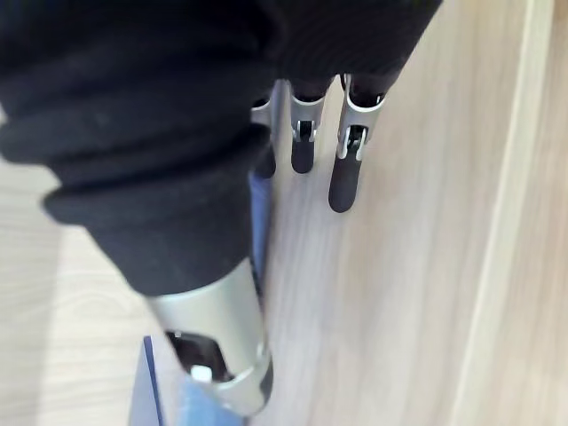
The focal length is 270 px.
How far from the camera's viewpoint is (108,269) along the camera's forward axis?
0.339 meters

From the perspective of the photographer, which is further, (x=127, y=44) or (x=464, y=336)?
(x=464, y=336)

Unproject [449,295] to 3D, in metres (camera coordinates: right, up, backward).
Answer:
(0.063, -0.026, -0.097)

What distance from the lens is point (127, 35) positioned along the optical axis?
0.037m

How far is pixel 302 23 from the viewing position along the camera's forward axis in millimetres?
49

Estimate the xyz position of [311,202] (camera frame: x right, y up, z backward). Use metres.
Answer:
(0.022, 0.013, -0.166)

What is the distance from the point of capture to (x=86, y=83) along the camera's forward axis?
0.125 feet

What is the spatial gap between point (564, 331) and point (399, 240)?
57mm

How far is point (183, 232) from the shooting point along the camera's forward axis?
0.049m

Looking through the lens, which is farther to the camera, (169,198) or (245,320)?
(245,320)

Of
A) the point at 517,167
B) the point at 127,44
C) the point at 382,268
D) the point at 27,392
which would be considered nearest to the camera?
the point at 127,44

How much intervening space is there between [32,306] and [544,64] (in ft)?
1.431

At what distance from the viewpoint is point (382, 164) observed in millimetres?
123

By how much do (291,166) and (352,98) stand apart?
75mm

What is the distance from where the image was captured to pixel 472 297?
0.088 m

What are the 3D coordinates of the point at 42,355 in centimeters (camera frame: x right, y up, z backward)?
(-26.9, -15.2, -30.9)

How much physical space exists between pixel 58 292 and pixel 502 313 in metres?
0.400

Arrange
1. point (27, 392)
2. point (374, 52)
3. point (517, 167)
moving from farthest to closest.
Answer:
point (27, 392)
point (517, 167)
point (374, 52)

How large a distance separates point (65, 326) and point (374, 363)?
1.178 ft

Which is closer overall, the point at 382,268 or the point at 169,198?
the point at 169,198

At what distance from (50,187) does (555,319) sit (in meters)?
0.402

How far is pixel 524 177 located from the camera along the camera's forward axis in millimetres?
95

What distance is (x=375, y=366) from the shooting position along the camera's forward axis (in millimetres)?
120
